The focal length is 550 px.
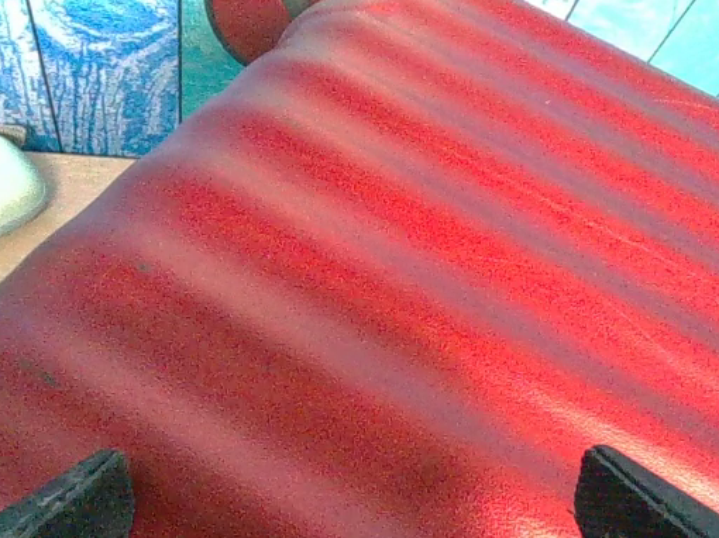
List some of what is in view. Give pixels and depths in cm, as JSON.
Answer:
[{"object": "luggage", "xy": [433, 273], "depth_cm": 14.2}, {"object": "small wheel", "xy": [257, 3], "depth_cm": 25.9}]

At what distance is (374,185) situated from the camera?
0.507ft

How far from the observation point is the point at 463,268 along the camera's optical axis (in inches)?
5.75

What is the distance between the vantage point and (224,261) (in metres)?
0.13

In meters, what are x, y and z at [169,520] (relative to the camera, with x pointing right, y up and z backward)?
(-0.035, -0.047, -0.100)

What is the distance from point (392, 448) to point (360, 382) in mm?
16

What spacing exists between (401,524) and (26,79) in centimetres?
43.3

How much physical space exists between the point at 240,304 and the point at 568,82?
0.505ft

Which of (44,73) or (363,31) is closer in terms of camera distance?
(363,31)

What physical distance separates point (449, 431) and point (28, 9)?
39.9 centimetres

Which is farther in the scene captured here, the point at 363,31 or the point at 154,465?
the point at 363,31

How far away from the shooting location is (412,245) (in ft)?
0.48

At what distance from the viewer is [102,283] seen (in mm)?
120

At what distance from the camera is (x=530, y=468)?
0.12 metres

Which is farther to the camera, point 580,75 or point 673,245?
point 580,75

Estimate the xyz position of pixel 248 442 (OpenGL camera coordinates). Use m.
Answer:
(-0.022, -0.035, -0.109)

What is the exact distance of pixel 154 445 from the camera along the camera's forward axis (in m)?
0.10

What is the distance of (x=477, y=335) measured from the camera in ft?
0.44
